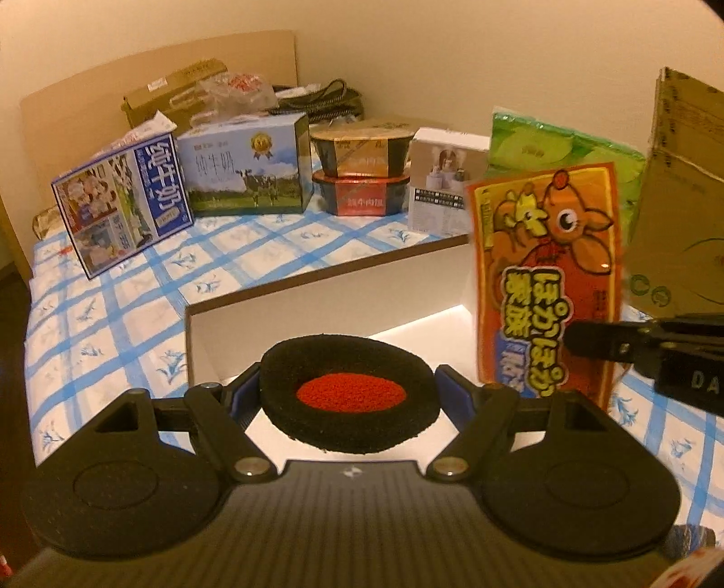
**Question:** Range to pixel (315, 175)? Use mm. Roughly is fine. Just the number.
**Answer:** 675

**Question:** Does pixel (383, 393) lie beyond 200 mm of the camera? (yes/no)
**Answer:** No

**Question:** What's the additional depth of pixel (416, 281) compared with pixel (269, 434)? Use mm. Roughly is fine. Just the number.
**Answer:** 79

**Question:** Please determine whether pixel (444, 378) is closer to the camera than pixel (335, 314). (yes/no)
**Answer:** Yes

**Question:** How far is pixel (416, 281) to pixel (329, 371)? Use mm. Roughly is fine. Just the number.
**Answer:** 264

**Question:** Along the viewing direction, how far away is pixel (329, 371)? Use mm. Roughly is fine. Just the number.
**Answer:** 144

